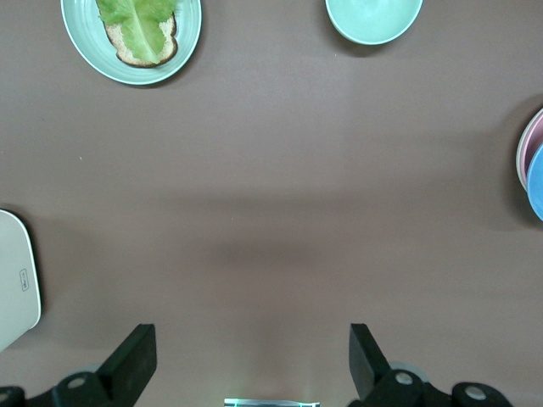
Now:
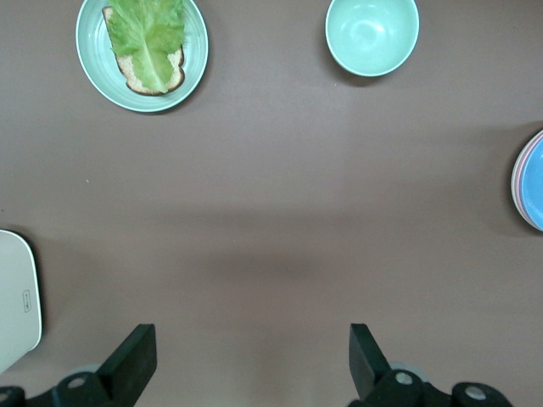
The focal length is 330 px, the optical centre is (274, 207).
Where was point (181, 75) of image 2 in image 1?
[174, 46]
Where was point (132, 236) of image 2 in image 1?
[128, 214]
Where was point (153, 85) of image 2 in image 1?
[145, 55]
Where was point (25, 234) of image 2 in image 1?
[19, 213]
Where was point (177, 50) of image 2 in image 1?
[169, 18]
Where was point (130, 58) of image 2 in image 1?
[119, 26]
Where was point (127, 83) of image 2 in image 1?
[117, 54]
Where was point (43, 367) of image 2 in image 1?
[45, 345]
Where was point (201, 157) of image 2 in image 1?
[197, 132]
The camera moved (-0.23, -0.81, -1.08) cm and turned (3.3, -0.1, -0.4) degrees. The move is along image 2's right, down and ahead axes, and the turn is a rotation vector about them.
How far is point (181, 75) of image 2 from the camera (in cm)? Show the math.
In image 1: (174, 46)
Lens distortion: small
With the camera's turn undone = (174, 46) rotated by (-3.3, 0.1, 0.4) degrees = (178, 68)
Disparity in y = 68 - 75 = -7 px, too small to triangulate
Depth ~ 51.5 cm
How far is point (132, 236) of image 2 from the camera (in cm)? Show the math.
In image 1: (128, 214)
Lens distortion: small
With the camera's turn undone = (128, 214) rotated by (-3.3, 0.1, 0.4) degrees = (128, 232)
Disparity in x = 128 - 132 = -4 px, too small to triangulate
Depth ~ 57.7 cm
